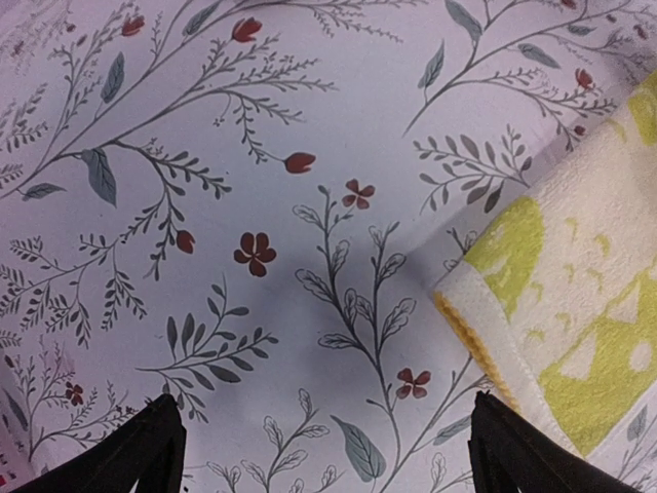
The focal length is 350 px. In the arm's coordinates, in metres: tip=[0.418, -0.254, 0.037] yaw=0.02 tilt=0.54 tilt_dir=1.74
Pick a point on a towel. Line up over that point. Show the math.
Towel: at (548, 300)
Where the gripper would land: (334, 383)
Gap right in the picture ≈ 0.084 m
Gap up in the picture ≈ 0.030 m
Picture right, in the arm's axes = (cos(yaw), sin(yaw)) = (cos(0.02), sin(0.02)) = (1.000, 0.020)
Picture up, in the arm's axes = (-sin(yaw), cos(yaw)) = (-0.020, 1.000)
Move = gap right × picture right + gap up × picture up = 0.084 × (1.000, 0.020) + 0.030 × (-0.020, 1.000) = (0.083, 0.032) m
Goal = tip + move = (0.418, -0.254) + (0.083, 0.032) = (0.501, -0.222) m
Distance to move = √(0.083² + 0.032²) = 0.089 m
Lined up already (within 0.02 m)? 0.089 ≥ 0.02, so no
